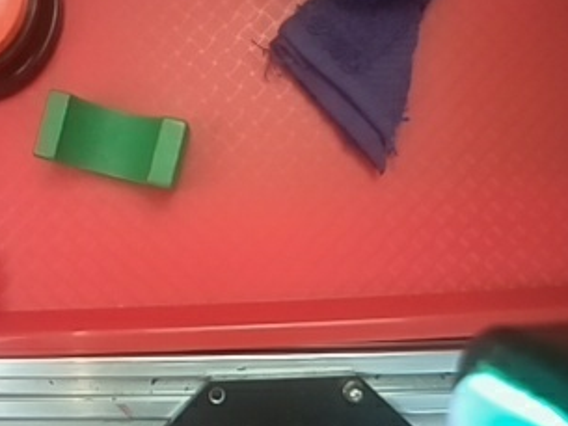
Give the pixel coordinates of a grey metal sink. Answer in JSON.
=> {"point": null}
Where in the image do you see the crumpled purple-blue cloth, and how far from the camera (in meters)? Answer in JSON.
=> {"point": [378, 34], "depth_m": 0.282}
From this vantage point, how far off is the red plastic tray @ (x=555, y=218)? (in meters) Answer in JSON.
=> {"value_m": 0.303}
